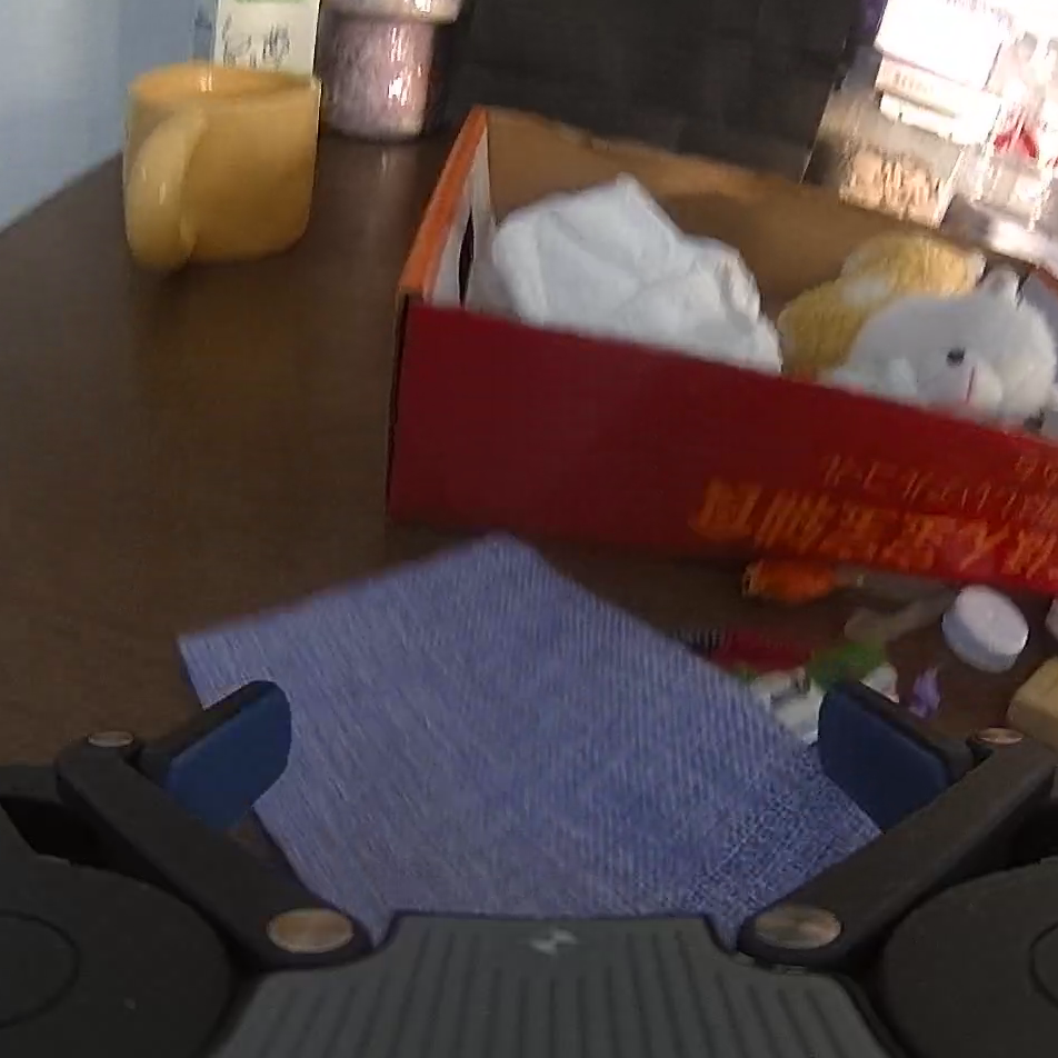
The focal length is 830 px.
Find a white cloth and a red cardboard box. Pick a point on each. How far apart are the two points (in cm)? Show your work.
White cloth: at (595, 261), depth ~ 26.0 cm
Red cardboard box: at (520, 427), depth ~ 21.6 cm
Gap in the image plane ~ 6.1 cm
Depth gap = 26.0 - 21.6 = 4.4 cm
Straight-line distance = sqrt(gap in the image plane**2 + depth gap**2) = sqrt(6.1**2 + 4.4**2) = 7.5 cm
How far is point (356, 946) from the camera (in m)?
0.058
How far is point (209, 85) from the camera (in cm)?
35.9
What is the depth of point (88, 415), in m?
0.249
